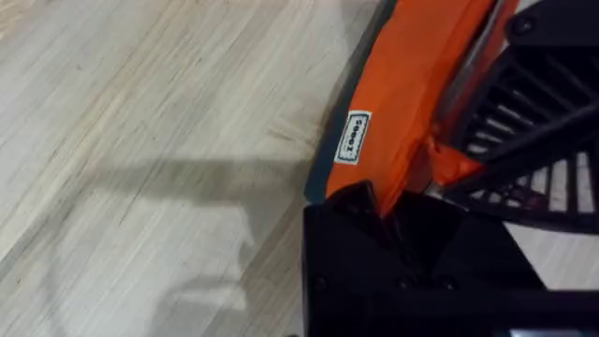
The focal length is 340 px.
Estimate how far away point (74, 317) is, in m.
0.227
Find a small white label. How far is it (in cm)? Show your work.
Location: (353, 138)
Endpoints: (345, 163), (359, 110)
Size in pixels = √((359 − 345)² + (163 − 110)²) = 55 px
True size ≈ 3.4 cm
Distance from the camera = focal length × true size ÷ size in pixels = 340 × 3.4 ÷ 55 = 21.0 cm
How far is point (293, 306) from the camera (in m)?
0.253
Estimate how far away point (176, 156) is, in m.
0.248
